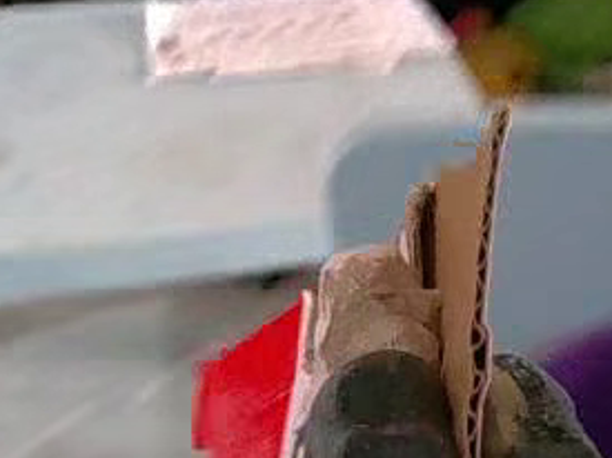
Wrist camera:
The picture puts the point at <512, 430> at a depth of 7 centimetres.
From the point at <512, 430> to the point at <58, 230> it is 66 centimetres.
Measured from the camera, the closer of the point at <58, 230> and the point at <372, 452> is the point at <372, 452>.
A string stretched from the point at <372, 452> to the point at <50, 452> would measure 113 centimetres.
